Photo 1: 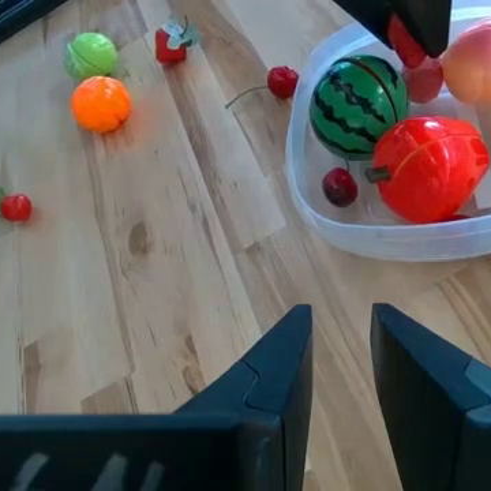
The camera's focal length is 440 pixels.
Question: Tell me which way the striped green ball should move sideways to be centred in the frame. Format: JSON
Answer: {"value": "left"}

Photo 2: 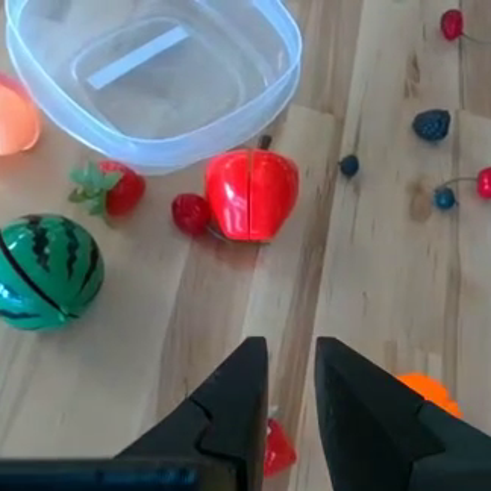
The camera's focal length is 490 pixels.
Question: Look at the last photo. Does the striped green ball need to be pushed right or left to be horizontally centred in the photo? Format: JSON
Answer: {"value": "right"}

